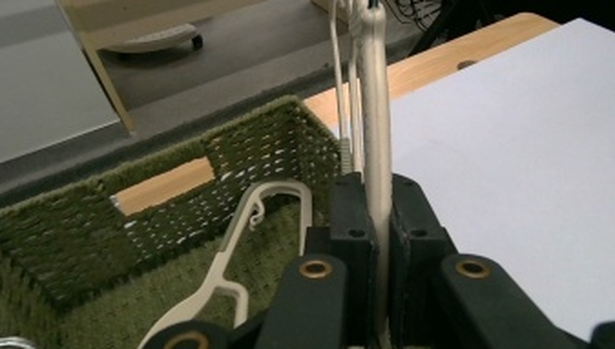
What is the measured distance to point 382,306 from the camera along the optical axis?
0.09 meters

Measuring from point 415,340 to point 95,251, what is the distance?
32.9 centimetres

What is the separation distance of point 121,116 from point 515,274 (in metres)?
1.40

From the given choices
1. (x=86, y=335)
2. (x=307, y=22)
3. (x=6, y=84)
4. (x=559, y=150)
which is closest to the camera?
(x=86, y=335)

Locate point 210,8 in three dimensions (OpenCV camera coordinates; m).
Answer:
(-0.339, -0.586, 1.428)

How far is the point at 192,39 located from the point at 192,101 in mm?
435

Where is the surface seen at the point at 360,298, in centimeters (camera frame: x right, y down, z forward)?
(1.1, 2.5, 8.0)

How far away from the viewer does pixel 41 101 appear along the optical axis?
125.1 centimetres

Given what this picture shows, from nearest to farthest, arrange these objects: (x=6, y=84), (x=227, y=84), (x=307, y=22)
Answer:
(x=6, y=84)
(x=227, y=84)
(x=307, y=22)

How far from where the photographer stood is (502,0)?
4.806 feet

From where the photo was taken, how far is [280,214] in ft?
1.34

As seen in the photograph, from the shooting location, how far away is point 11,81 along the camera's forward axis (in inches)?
46.39

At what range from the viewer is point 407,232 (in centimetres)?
7.9

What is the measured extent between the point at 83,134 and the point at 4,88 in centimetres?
26.4

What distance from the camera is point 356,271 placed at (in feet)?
0.26

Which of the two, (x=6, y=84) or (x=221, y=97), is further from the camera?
(x=221, y=97)

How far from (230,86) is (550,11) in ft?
3.93

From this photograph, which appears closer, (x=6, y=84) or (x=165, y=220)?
(x=165, y=220)

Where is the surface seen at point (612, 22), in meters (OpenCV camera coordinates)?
(0.816, -0.407, 1.014)

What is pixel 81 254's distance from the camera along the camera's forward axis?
0.34 metres

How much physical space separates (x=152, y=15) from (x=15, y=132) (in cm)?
55.6

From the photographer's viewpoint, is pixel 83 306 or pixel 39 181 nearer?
pixel 83 306

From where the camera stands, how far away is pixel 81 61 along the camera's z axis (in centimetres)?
125.3
